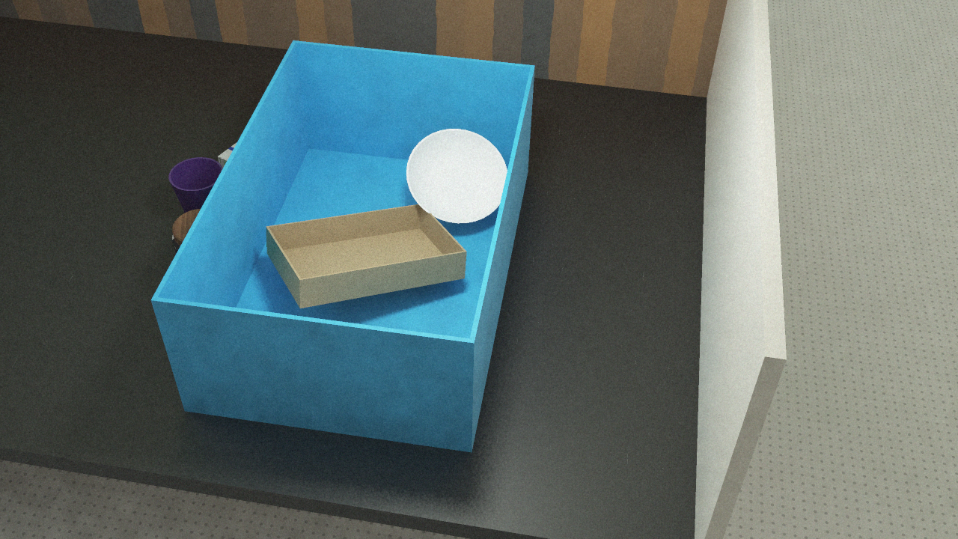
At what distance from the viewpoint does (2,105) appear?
1881mm

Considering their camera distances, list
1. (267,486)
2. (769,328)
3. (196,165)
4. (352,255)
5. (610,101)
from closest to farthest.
(769,328)
(267,486)
(352,255)
(196,165)
(610,101)

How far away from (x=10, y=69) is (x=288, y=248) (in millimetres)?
828

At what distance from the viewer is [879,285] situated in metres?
2.504

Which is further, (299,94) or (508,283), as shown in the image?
(299,94)

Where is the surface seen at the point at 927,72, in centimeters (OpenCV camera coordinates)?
(142.2, -62.5, 319.3)

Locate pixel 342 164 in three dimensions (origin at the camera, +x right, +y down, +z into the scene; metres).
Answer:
(-0.240, -0.185, 1.770)

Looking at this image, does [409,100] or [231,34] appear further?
[231,34]

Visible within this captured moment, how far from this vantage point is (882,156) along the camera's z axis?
113.25 inches

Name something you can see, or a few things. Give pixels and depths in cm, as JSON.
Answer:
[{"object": "cup", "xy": [194, 179], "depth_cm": 166.8}, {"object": "bowl", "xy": [456, 175], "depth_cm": 166.9}]

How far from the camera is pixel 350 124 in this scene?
1748 millimetres

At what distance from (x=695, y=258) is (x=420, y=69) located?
542 mm

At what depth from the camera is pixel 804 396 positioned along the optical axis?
2249 mm

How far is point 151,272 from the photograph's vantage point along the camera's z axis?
1.575 meters

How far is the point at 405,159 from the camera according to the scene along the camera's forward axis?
1.782 meters

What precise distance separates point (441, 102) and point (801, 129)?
5.360 feet

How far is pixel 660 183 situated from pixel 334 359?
75.2 centimetres

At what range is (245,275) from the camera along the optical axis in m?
1.544
